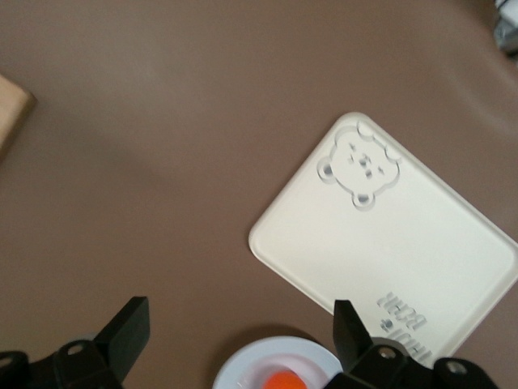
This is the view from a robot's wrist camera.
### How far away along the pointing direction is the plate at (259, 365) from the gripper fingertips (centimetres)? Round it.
30

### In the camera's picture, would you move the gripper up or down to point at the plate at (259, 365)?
down

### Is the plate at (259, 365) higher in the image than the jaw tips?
no

